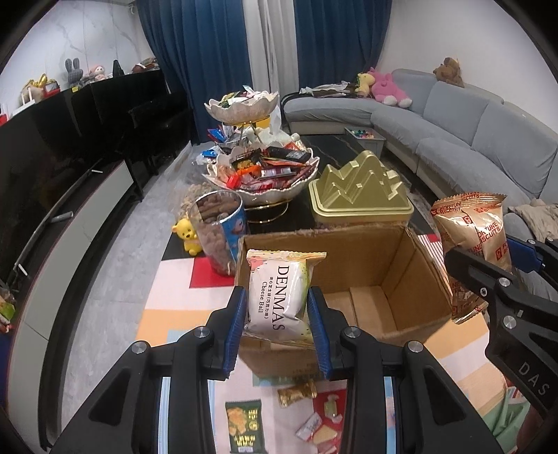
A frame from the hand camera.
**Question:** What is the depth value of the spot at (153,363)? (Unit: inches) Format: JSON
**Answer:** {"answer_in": 2.4}

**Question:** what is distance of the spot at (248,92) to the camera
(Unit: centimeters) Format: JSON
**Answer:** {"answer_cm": 52.0}

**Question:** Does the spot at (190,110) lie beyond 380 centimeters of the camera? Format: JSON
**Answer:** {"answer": false}

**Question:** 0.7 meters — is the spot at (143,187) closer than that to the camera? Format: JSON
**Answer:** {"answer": false}

